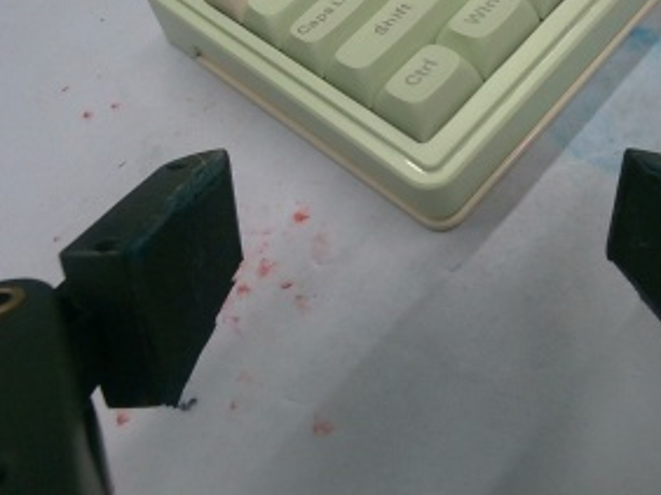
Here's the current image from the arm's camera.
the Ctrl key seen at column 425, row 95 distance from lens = 12.0 centimetres
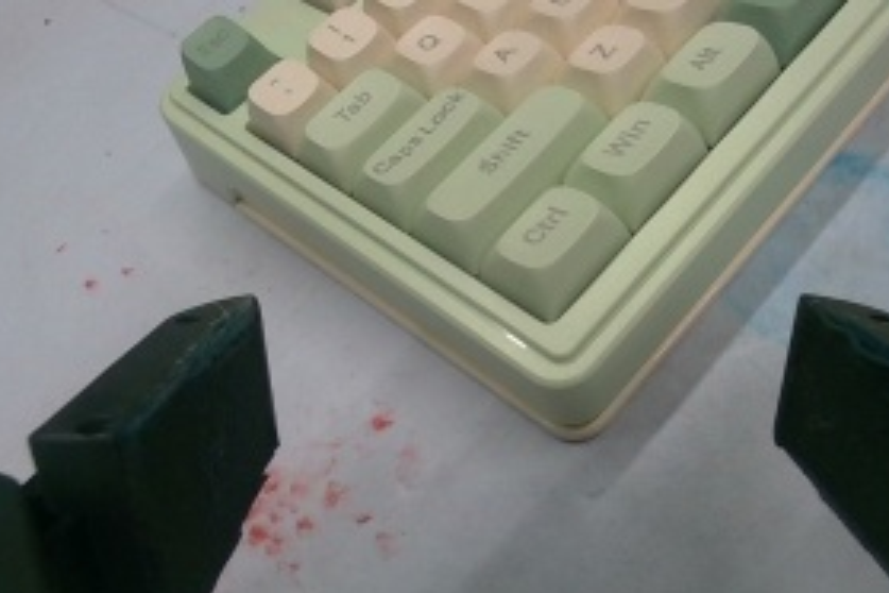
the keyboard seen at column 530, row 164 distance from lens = 12.8 centimetres
